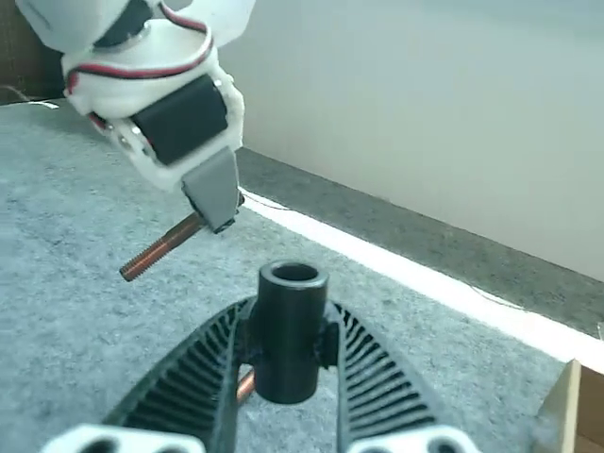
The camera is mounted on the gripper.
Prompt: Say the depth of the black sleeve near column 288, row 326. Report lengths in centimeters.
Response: roughly 11.1 cm

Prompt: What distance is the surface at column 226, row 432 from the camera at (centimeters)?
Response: roughly 8.4 cm

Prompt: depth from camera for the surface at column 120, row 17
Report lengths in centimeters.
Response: roughly 12.7 cm

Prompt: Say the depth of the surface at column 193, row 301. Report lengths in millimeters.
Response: roughly 316 mm

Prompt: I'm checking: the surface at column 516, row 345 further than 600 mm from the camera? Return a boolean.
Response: false

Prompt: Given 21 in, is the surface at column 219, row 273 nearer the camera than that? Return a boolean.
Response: true

